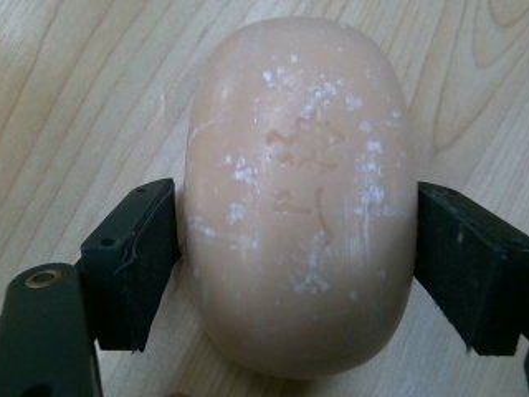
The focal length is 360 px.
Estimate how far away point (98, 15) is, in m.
0.114
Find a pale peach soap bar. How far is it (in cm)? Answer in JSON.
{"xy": [300, 194], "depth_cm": 7.0}
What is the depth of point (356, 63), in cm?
7.7
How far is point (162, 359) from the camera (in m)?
0.101
